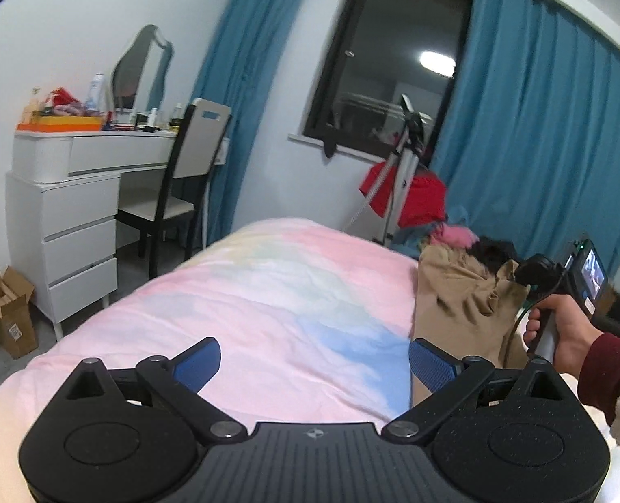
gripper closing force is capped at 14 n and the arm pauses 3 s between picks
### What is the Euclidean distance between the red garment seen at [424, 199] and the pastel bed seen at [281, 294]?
around 3.6 ft

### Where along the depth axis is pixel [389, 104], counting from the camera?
around 5.4 ft

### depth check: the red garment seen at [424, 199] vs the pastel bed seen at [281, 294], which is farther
the red garment

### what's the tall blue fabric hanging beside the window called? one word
curtain

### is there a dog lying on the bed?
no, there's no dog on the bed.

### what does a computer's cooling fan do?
it moves air to carry heat away from the parts inside so they don't overheat.

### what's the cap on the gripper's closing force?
14 n

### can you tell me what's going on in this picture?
a bedroom with a pastel bed, clothes piled on it, a white dressing table with a chair, and a hand holding a device on the right, seen from above a black gripper.

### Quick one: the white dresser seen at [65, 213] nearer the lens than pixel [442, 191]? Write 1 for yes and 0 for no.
1

